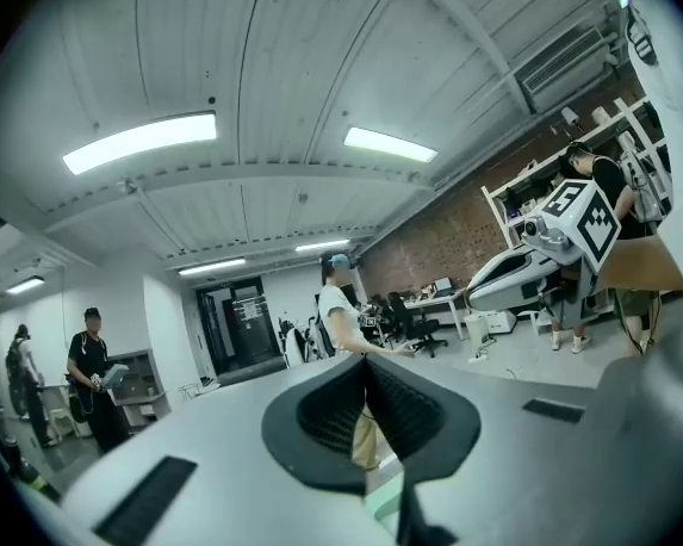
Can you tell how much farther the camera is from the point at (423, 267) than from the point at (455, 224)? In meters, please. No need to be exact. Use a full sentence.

The offset in depth of the point at (423, 267) relative to the point at (455, 224) is 0.8 m.

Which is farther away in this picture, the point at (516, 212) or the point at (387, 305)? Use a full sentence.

Between the point at (516, 212) and the point at (387, 305), the more distant from the lens is the point at (387, 305).

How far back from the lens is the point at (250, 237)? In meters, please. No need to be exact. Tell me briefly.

The point at (250, 237) is at a depth of 3.1 m.

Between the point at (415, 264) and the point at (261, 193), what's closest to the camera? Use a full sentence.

In this photo, of the point at (415, 264) and the point at (261, 193), the one closer to the camera is the point at (261, 193).

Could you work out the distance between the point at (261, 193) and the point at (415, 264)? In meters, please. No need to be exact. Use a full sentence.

The point at (415, 264) lies at a distance from the point at (261, 193) of about 3.2 m.

